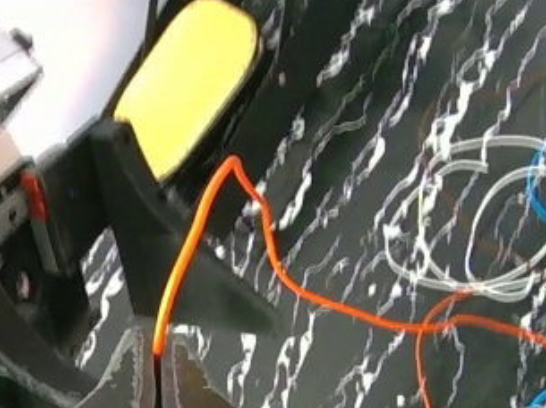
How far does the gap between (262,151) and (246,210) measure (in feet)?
0.214

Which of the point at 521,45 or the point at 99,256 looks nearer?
the point at 521,45

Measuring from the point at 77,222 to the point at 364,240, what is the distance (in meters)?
0.320

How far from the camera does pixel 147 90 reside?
0.800m

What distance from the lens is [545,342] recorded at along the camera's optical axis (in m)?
0.451

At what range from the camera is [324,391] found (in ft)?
1.746

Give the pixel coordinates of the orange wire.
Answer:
(199, 231)

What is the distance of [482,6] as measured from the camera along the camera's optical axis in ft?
1.981

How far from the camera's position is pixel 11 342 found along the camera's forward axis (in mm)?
221

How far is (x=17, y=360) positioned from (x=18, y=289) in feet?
0.184

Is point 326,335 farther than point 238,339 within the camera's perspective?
No

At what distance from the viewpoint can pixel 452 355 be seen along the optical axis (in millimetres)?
484

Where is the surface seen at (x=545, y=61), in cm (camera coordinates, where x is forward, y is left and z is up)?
(54.4, -19.2, 10.1)

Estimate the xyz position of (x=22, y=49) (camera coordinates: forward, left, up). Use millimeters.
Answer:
(238, 87, 54)

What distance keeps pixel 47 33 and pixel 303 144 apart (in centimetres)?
33.8

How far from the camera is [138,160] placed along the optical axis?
0.306 metres

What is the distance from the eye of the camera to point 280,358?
57.2cm

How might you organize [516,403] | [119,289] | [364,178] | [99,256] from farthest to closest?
1. [99,256]
2. [119,289]
3. [364,178]
4. [516,403]
